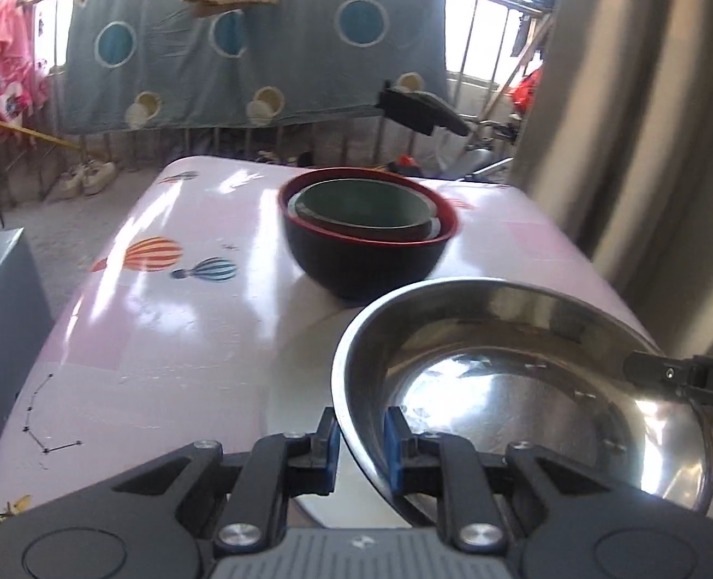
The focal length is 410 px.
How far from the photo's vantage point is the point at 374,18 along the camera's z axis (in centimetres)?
144.5

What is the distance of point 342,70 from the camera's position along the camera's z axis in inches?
62.11

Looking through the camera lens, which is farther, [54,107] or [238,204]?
[54,107]

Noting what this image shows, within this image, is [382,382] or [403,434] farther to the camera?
[382,382]

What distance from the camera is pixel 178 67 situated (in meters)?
1.492

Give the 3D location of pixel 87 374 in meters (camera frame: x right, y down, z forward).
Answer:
(-0.197, 0.058, 0.248)

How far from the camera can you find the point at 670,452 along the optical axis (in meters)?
0.144

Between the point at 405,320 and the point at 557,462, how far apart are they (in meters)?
0.125

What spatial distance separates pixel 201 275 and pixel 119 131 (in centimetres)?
184.5

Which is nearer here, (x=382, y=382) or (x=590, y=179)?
(x=382, y=382)

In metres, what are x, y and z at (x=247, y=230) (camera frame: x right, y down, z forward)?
(-0.120, -0.066, 0.438)

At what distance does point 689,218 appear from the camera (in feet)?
2.376

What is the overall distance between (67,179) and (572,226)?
1.965m

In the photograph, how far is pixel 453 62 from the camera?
5.303ft

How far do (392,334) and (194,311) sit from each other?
0.642 feet

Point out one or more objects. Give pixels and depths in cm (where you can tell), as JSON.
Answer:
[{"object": "blue spotted sheet", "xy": [248, 42], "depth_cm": 146.3}, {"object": "green bowl", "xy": [362, 207], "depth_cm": 37.3}, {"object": "white plate", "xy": [303, 384]}, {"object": "pink table", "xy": [182, 318], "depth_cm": 31.0}, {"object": "large steel bowl", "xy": [532, 401], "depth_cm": 18.8}]

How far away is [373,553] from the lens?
0.054 meters

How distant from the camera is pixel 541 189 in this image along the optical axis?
31.37 inches
